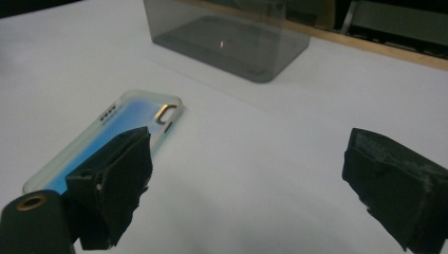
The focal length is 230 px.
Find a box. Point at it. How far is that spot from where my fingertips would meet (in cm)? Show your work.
Where the fingertips would meet: pixel (241, 140), depth: about 11.2 cm
Box: pixel (229, 33), depth: about 27.9 cm
Forward = object depth - fingertip depth = 27.9 - 11.2 = 16.7 cm
Right of the fingertips: about -0.1 cm
Down from the fingertips: about -12.0 cm
Straight-line distance = sqrt(forward^2 + right^2 + down^2) = sqrt(16.7^2 + (-0.1)^2 + (-12.0)^2) = 20.6 cm
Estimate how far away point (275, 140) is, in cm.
22.8
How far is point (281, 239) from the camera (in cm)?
16.0
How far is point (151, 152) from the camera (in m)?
0.214
